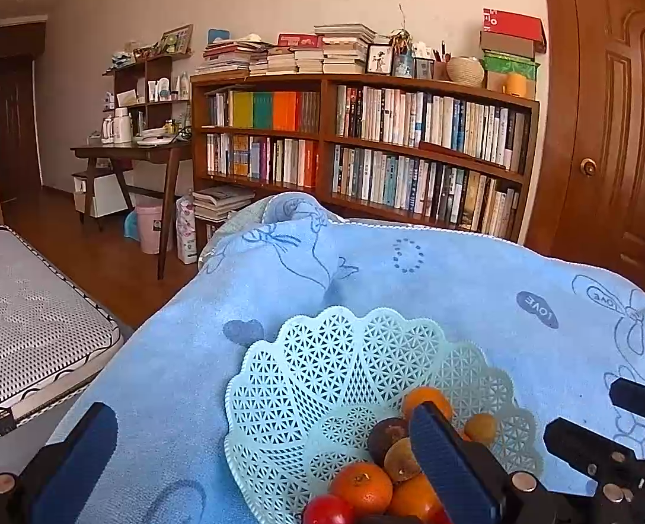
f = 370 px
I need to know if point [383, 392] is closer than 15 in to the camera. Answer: yep
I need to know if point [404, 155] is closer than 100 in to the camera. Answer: yep
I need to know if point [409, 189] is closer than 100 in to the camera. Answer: yep
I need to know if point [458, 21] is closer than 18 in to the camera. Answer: nope
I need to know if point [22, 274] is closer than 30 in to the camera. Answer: nope
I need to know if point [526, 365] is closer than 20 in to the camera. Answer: yep
